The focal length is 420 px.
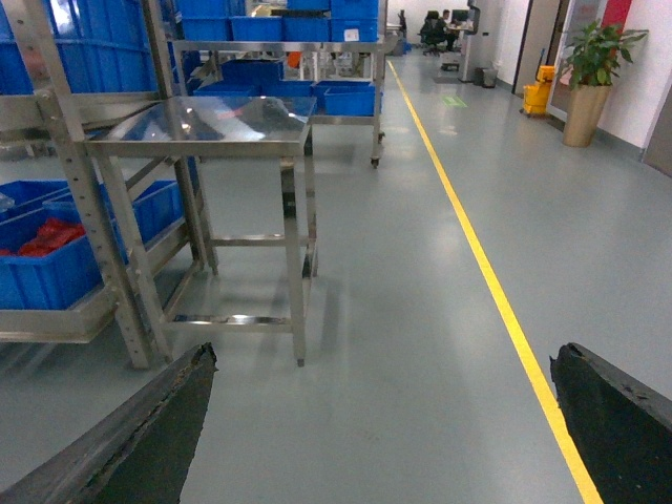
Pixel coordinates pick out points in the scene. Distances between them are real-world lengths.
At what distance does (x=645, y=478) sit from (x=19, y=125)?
117.3cm

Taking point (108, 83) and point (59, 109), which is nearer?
point (59, 109)

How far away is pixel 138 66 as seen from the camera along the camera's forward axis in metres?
1.482

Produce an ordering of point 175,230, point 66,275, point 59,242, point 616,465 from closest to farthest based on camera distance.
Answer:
point 616,465 < point 66,275 < point 59,242 < point 175,230

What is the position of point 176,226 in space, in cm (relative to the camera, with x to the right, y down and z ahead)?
(-72.0, -15.0, 181.2)

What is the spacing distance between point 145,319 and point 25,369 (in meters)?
0.462

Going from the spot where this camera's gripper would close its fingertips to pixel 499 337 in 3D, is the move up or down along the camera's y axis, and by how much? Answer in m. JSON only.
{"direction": "down", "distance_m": 0.268}

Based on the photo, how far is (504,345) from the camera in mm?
1561

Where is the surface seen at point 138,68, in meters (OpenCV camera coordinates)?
(-0.730, -0.681, 1.483)

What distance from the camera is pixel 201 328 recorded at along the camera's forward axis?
136.6 cm

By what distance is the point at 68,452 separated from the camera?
6.5 cm

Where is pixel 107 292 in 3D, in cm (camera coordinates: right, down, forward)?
(-70.2, 9.3, 124.6)

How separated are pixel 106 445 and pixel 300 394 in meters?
1.356

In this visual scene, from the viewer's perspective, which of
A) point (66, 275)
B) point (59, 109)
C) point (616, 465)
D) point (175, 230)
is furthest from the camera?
point (175, 230)

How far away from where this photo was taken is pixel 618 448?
3.20 inches

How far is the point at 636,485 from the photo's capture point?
0.078 m

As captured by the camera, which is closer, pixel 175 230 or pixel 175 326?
pixel 175 326

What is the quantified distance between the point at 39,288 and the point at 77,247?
14.3 centimetres

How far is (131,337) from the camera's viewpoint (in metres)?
1.342

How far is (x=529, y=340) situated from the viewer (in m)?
1.587

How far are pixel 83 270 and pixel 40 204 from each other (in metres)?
0.638

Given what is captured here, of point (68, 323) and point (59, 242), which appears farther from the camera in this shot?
point (59, 242)

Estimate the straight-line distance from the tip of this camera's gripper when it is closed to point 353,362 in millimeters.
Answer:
1417

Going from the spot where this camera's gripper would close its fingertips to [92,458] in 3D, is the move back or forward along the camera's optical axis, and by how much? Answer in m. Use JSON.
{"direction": "back", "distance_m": 0.037}

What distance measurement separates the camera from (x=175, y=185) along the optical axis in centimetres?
189.7

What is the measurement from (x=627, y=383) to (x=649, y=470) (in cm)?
1.9

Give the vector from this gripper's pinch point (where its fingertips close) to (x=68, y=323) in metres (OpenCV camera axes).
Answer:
(-0.761, 0.148, 1.044)
